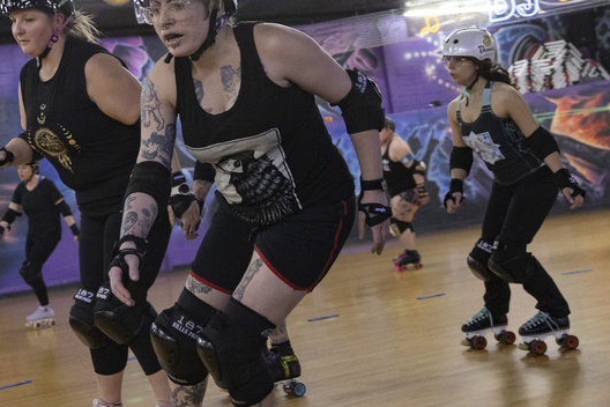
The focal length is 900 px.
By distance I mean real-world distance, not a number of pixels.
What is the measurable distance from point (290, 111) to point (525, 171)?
2306mm

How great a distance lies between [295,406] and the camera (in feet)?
12.5

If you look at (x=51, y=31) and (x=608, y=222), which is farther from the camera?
(x=608, y=222)

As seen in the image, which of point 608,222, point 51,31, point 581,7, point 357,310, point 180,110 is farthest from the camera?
point 581,7

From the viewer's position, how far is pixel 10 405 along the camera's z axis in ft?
15.5

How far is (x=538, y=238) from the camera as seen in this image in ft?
34.7

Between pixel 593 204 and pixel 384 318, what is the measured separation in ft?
32.1

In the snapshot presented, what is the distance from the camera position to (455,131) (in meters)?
4.62

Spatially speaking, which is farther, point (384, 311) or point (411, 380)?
point (384, 311)

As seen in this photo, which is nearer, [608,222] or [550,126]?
[608,222]

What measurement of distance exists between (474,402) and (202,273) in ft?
4.77

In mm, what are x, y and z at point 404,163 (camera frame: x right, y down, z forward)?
(952, -378, 8524)

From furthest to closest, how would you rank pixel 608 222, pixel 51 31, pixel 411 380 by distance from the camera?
1. pixel 608 222
2. pixel 411 380
3. pixel 51 31

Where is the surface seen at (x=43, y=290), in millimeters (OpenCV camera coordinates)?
(-2531, 848, 8977)

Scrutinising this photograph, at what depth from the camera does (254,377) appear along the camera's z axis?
7.59ft

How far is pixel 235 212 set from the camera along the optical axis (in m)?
2.40

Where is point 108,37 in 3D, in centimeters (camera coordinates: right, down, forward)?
(-299, -253, 1402)

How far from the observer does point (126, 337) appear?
294cm

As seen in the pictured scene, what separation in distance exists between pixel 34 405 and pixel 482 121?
8.66 ft

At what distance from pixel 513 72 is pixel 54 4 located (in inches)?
511

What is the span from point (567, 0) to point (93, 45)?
12.7 meters

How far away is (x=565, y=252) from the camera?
8.66 metres

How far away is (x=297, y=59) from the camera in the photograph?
2274 mm
